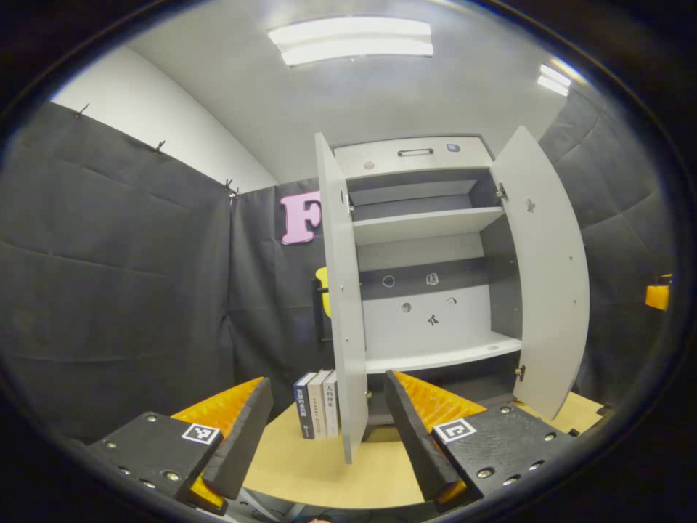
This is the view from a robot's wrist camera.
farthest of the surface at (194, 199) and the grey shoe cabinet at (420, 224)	surface at (194, 199)
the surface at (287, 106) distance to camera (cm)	161
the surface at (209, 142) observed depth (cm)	157
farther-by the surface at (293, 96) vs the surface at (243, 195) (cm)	32
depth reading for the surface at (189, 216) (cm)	110
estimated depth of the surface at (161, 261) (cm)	87
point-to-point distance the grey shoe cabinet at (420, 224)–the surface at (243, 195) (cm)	101
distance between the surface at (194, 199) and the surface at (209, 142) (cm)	98
